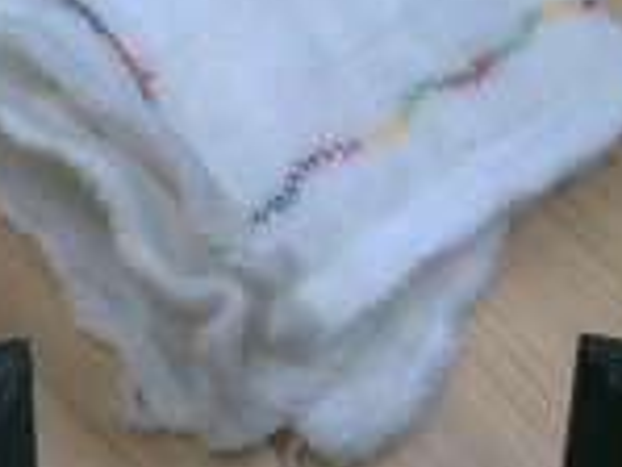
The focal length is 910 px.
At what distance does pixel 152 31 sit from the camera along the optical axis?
0.566 feet

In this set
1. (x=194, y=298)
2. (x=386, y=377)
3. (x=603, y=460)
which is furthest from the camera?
(x=386, y=377)

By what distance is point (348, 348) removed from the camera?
161 millimetres

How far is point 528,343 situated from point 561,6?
0.070 meters

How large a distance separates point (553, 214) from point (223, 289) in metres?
0.091

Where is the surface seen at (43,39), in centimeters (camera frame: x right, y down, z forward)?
(-4.4, -3.2, 14.9)

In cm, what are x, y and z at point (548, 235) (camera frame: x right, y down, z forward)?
(5.0, 0.1, 20.1)

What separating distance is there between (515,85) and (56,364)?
10.4 cm

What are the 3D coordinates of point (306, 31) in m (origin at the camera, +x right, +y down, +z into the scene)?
(-0.001, -0.038, 0.178)

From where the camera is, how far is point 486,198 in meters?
0.175

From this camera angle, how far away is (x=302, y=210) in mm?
163

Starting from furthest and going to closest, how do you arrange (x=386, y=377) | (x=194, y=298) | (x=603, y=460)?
(x=386, y=377) > (x=194, y=298) > (x=603, y=460)

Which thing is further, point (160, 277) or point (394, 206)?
point (394, 206)

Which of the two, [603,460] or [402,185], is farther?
[402,185]

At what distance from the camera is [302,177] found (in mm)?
166

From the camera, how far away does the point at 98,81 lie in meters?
0.148

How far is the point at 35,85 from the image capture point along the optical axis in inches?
5.96

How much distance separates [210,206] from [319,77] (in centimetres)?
4.2

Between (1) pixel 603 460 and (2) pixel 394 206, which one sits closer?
(1) pixel 603 460

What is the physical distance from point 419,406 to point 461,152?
49mm

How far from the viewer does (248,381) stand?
0.149 m

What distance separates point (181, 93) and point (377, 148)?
0.123ft

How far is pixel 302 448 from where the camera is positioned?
0.519 ft
